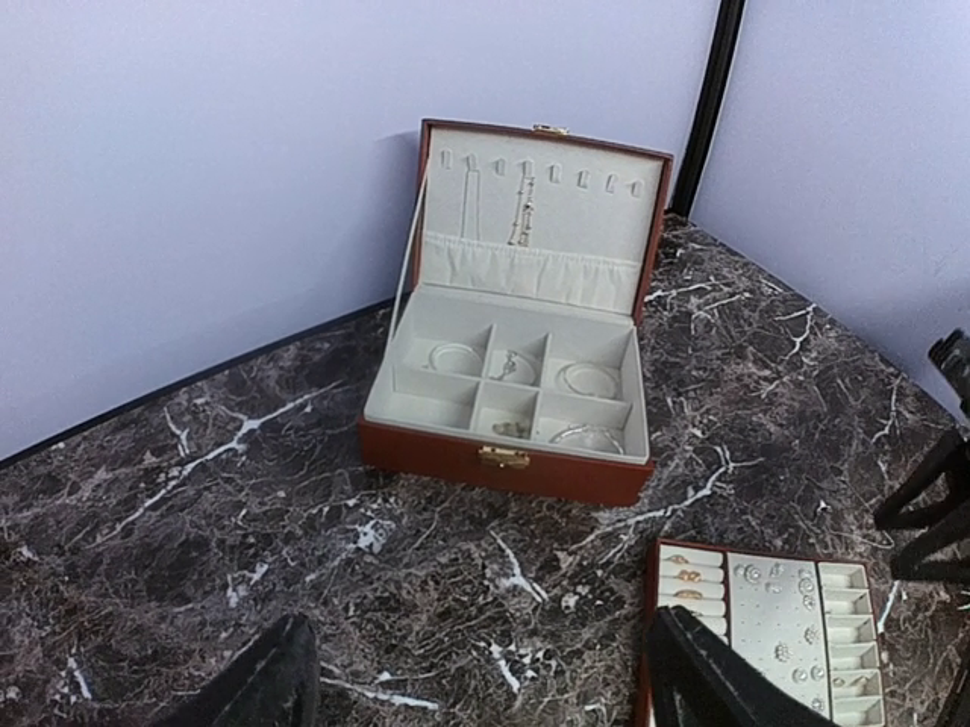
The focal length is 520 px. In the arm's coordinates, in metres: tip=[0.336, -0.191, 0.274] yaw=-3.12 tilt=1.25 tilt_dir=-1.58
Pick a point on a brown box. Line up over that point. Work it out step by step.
Brown box: pixel (510, 382)
Spot straight below the gripper: below the image
Error right in the image ~ 0.049 m
Error up in the image ~ 0.332 m
Image right, in the arm's axes = (cos(yaw), sin(yaw)) = (cos(-3.12), sin(-3.12)) = (-1.000, -0.022)
Image up, in the arm's axes = (-sin(yaw), cos(yaw)) = (0.022, -1.000)
Move = error right * image right + error up * image up = 0.049 * (-1.000, -0.022) + 0.332 * (0.022, -1.000) = (-0.042, -0.333) m
Target = tip + move = (0.336, -0.191) + (-0.042, -0.333) = (0.294, -0.524) m
Distance to move = sqrt((-0.042)**2 + (-0.333)**2) = 0.336 m
Lined up before the move (within 0.02 m)? 0.336 >= 0.02, so no
